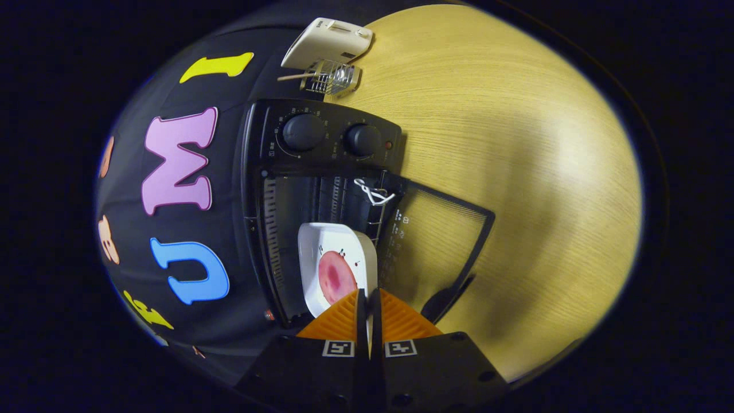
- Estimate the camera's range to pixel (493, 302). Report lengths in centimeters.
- 16.8 centimeters
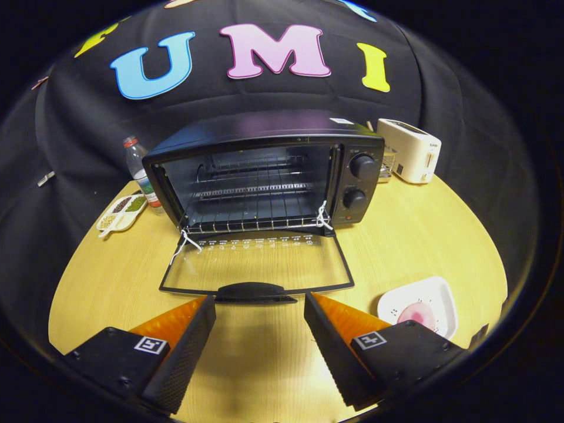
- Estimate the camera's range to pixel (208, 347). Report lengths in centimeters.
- 18.3 centimeters
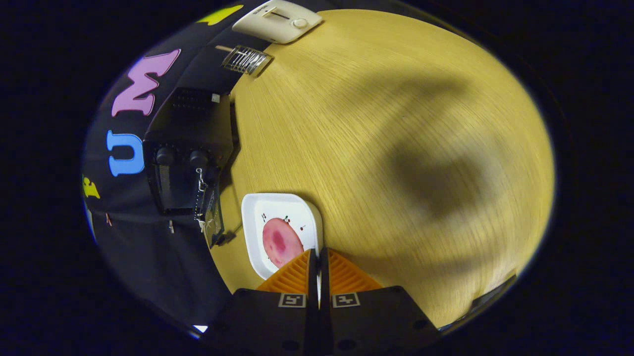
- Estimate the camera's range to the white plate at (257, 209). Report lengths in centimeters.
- 23.1 centimeters
